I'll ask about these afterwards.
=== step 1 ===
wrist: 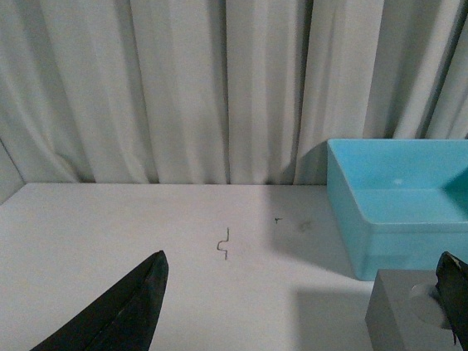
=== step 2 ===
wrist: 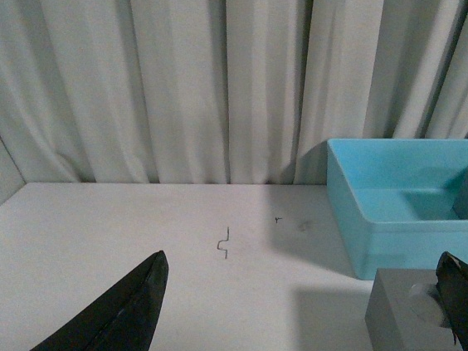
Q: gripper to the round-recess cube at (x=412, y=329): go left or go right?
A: Confirmed: right.
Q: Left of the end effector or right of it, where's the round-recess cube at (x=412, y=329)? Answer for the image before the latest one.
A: Right, no doubt.
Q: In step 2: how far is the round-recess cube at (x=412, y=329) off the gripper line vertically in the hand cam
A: Nudge it 6.9 inches down.
